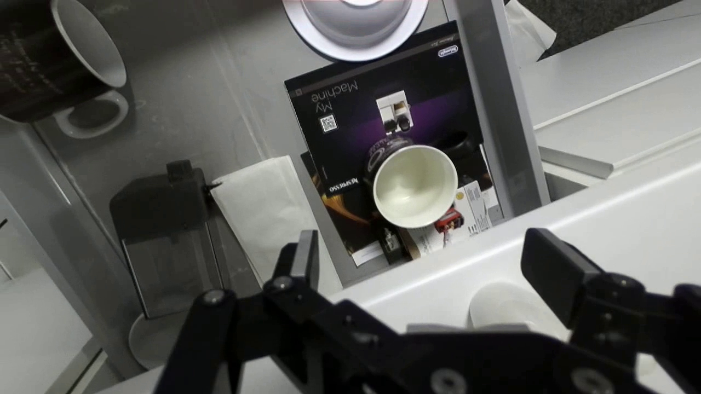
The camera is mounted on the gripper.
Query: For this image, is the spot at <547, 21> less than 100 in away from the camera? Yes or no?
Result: Yes.
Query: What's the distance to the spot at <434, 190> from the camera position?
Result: 17.2 in.
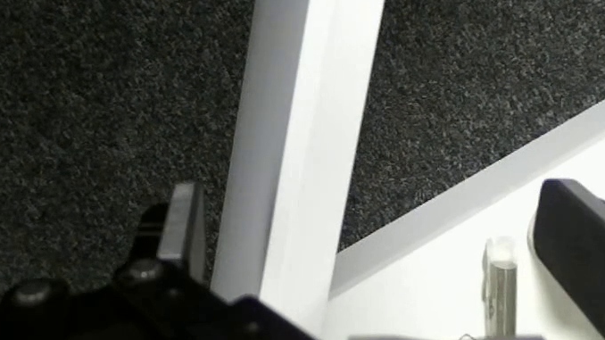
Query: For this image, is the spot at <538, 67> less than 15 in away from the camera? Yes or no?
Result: No.
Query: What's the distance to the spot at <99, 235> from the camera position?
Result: 31.8 in.
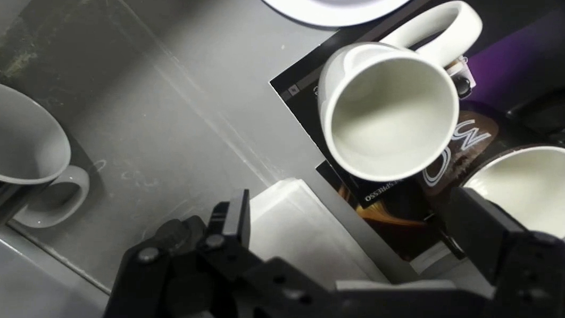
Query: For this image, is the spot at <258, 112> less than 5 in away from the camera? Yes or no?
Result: No.
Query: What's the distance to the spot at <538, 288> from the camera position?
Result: 3.4 in.
